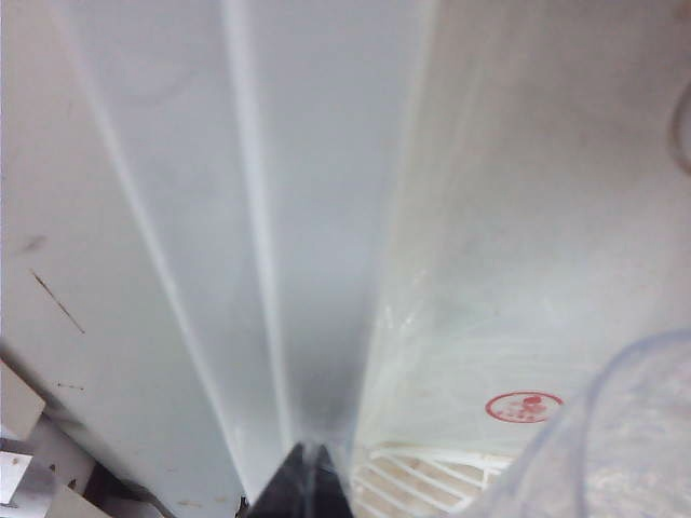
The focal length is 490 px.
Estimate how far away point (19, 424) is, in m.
0.22
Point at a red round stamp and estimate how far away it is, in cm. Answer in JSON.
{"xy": [524, 406], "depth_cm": 17.1}
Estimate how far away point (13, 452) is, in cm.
23.1
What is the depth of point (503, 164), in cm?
10.4
